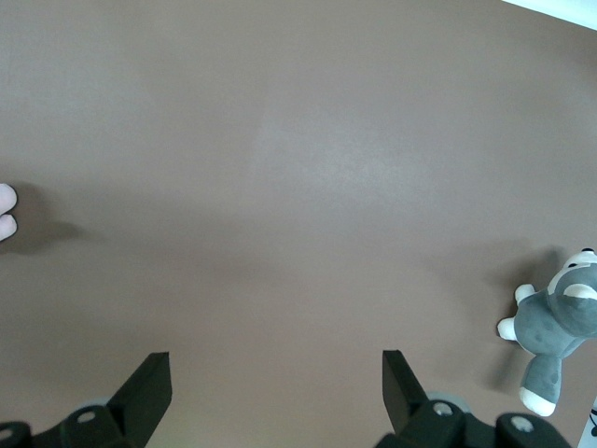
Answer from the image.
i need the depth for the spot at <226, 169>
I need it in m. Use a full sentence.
Looking through the camera, the spot at <226, 169> is about 0.616 m away.
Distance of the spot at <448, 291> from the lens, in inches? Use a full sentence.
Measured from the camera, the spot at <448, 291> is 26.1 in away.
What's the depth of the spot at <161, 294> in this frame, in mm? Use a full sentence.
The camera is separated from the spot at <161, 294> by 638 mm.
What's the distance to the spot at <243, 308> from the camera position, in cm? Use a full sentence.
The range from the camera to the spot at <243, 308> is 64.9 cm.
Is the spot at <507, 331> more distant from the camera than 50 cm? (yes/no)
Yes.
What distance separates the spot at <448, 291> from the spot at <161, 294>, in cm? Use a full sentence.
The 3D distance between the spot at <448, 291> and the spot at <161, 294> comes to 51.8 cm.
